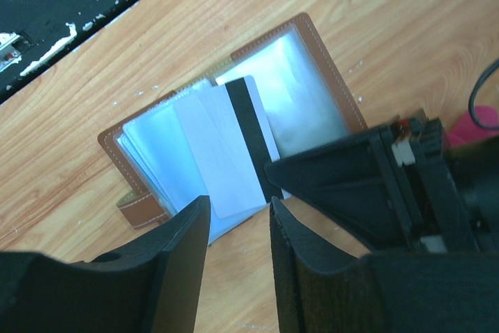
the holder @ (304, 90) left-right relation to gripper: right
